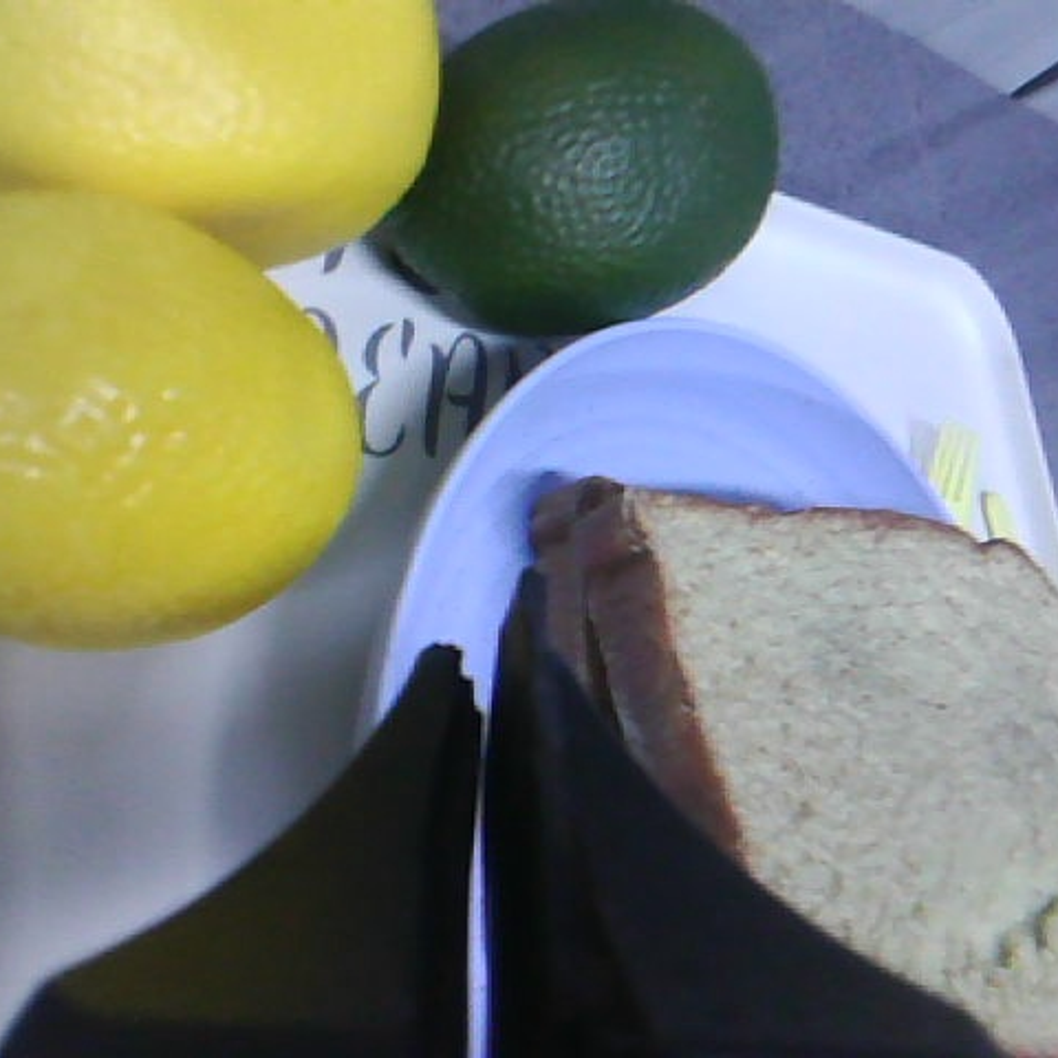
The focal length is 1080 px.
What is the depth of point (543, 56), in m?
0.204
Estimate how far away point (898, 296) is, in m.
0.390
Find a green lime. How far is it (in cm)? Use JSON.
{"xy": [600, 175], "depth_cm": 20.4}
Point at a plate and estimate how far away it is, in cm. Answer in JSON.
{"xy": [693, 406], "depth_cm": 26.4}
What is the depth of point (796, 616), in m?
0.223
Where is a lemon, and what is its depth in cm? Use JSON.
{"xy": [87, 435], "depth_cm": 13.0}
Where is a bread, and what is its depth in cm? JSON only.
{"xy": [869, 699], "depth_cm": 22.6}
